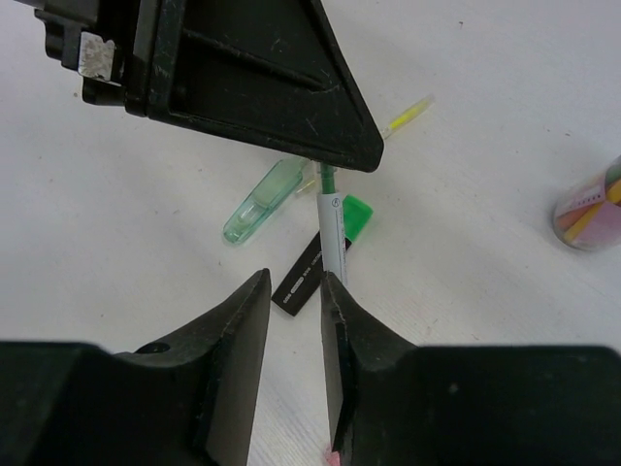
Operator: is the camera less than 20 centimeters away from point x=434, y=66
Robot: No.
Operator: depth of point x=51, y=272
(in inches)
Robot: About 13.2 inches.
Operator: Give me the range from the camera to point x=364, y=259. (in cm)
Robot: About 30.3 centimeters.
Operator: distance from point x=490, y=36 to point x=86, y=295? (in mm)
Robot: About 442 millimeters.
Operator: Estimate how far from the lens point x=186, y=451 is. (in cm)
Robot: About 6.0 centimeters.
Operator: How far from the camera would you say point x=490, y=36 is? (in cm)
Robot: About 36.3 centimeters.
